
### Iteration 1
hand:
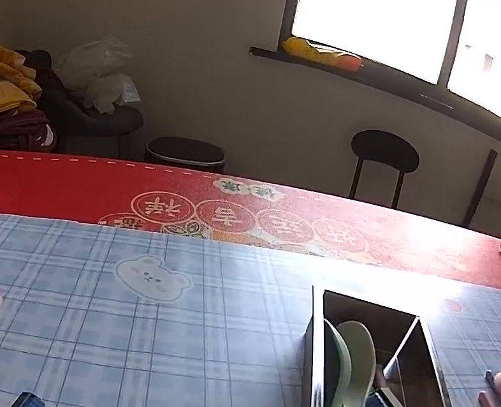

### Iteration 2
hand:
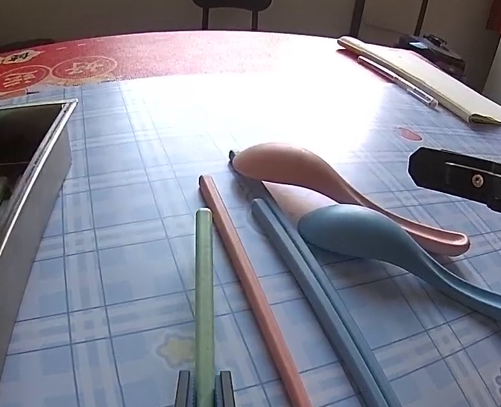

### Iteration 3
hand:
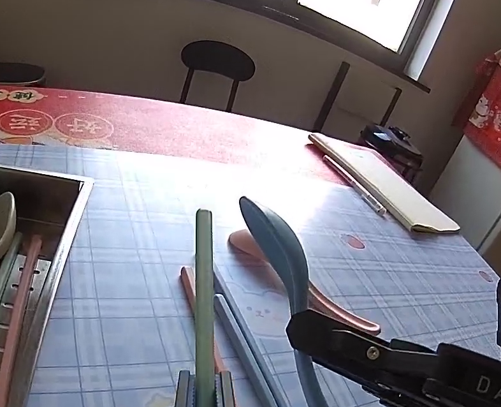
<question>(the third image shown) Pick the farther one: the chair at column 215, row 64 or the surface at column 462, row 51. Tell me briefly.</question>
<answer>It's the surface at column 462, row 51.</answer>

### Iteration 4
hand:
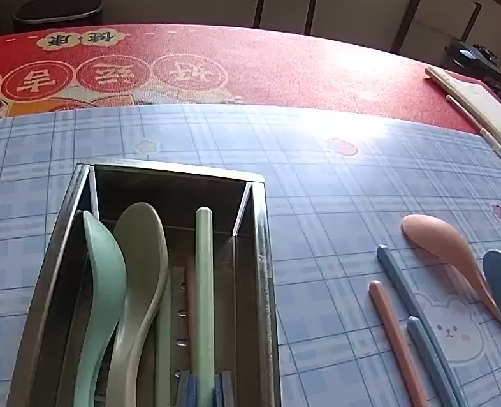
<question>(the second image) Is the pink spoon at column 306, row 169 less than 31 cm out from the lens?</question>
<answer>Yes</answer>
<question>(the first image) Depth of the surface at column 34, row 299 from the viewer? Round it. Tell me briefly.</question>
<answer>25 cm.</answer>

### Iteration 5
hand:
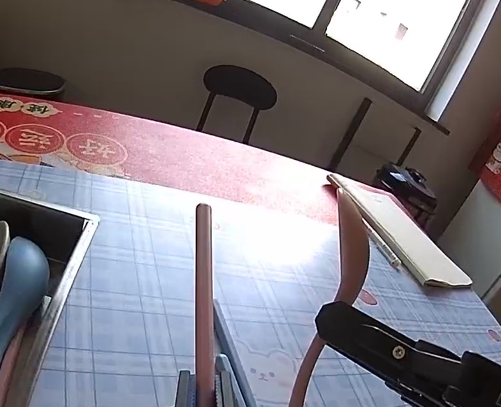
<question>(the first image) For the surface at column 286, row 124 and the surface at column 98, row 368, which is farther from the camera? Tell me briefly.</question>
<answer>It's the surface at column 286, row 124.</answer>
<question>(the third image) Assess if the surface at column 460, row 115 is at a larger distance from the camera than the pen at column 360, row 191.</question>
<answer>Yes</answer>
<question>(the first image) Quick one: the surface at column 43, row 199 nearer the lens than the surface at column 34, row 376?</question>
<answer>No</answer>
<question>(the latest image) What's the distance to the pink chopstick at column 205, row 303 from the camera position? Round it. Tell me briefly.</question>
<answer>Estimated at 14 cm.</answer>
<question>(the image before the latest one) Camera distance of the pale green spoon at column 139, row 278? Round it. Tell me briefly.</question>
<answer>17 cm.</answer>
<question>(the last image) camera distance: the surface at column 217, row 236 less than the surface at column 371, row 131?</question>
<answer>Yes</answer>
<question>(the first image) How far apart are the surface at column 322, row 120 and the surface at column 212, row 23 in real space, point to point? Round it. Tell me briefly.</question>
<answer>Around 47 cm, point to point.</answer>
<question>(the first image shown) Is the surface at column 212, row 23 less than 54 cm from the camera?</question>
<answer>No</answer>
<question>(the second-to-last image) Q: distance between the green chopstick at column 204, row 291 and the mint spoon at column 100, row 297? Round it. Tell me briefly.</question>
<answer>My estimate is 5 cm.</answer>
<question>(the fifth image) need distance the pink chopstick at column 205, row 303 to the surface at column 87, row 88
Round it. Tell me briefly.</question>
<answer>roughly 118 cm</answer>
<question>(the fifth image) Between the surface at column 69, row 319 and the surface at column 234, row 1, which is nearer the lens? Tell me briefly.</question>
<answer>The surface at column 69, row 319 is the nearer one.</answer>
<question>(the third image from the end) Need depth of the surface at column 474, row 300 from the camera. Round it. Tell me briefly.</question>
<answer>43 cm.</answer>
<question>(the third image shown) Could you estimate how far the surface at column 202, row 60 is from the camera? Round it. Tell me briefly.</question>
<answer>Its depth is about 122 cm.</answer>
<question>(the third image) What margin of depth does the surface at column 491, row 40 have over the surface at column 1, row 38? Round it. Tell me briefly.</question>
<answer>The surface at column 491, row 40 is 69 cm farther back.</answer>
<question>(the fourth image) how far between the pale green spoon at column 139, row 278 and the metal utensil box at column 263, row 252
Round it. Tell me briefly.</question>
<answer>6 cm</answer>
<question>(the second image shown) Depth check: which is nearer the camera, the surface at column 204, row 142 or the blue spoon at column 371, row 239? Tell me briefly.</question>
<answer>The blue spoon at column 371, row 239.</answer>
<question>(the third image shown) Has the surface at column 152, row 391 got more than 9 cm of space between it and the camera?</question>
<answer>Yes</answer>
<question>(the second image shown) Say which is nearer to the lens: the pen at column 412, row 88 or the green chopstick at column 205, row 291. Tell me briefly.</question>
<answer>The closer one is the green chopstick.</answer>
